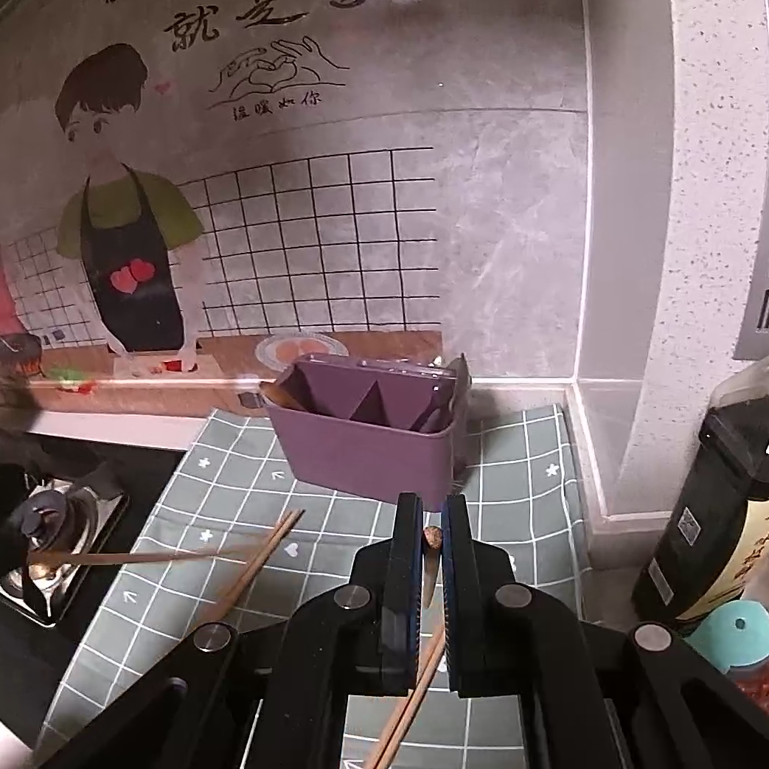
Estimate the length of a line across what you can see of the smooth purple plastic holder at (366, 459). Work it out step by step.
True span ≈ 13.2 cm
Edges: (364, 496), (368, 363)
Span in the image = √((368 - 364)² + (496 - 363)²) = 133 px
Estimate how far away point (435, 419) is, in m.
0.406
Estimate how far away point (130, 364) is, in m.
0.556
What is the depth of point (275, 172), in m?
0.396
